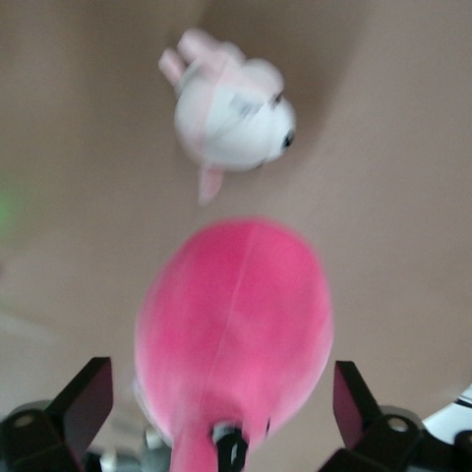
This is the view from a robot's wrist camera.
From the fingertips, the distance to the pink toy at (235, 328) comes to 7.0 centimetres.
